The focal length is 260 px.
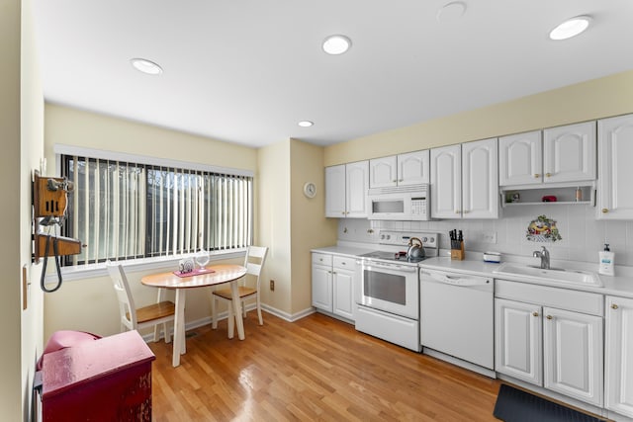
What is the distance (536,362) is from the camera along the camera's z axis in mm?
2037

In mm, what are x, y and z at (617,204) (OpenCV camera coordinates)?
(2222, -51, 1955)

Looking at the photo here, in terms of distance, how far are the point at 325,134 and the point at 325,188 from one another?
0.86 m

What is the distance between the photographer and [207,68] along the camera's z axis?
184 centimetres

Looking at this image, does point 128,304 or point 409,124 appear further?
point 409,124

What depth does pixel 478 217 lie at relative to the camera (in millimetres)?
2594

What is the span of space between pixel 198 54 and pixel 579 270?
3.42 metres

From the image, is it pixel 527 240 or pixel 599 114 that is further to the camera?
pixel 527 240

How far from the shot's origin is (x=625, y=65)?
6.02 ft

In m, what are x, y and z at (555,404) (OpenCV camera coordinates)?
(1.76, 1.43, 1.96)

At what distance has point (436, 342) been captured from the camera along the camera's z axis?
2537 mm

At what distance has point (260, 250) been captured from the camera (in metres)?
3.62

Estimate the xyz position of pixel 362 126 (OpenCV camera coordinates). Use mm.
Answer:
(535, -989, 3082)

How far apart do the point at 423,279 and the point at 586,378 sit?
1.23 m

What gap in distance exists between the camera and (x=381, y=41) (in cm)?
156

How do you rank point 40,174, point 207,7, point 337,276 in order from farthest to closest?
point 337,276, point 40,174, point 207,7

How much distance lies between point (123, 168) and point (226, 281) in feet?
5.35

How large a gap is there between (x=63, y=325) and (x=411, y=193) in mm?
3662

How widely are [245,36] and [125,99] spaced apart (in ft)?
4.86

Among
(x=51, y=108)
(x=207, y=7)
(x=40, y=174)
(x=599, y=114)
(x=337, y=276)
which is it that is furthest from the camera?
(x=337, y=276)

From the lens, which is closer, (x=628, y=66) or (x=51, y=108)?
(x=628, y=66)

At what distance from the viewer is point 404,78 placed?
6.56ft

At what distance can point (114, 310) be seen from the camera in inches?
106
